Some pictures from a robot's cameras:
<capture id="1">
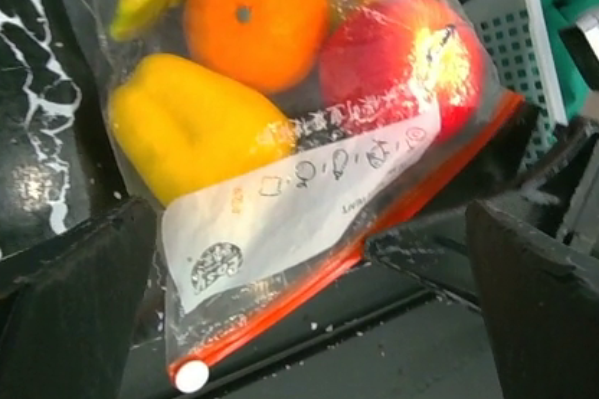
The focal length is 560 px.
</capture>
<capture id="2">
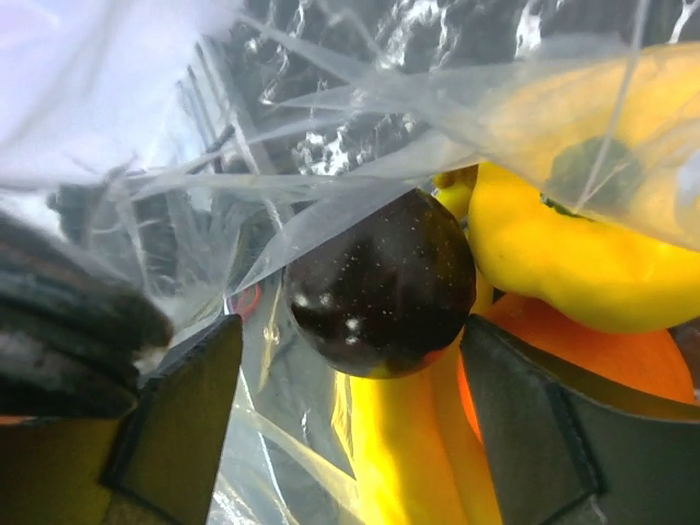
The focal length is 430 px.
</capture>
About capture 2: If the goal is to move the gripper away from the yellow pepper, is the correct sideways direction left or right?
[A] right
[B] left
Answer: [B] left
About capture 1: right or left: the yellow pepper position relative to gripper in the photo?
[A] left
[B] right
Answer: [A] left
